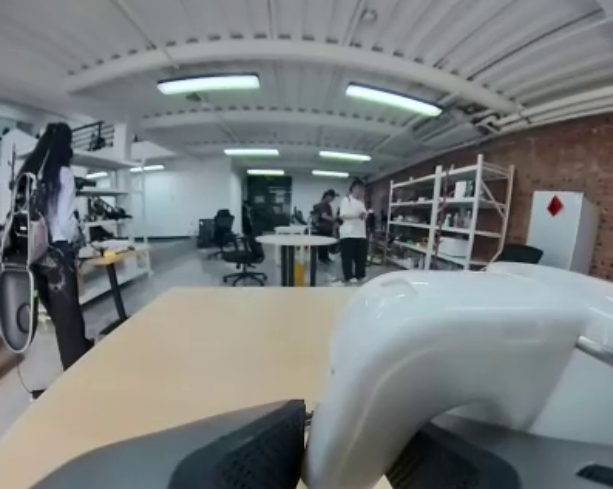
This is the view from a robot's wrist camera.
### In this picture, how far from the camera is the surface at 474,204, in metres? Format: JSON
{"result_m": 2.44}

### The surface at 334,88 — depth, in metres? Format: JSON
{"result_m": 3.12}

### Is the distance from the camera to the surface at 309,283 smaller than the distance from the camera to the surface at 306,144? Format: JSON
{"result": true}

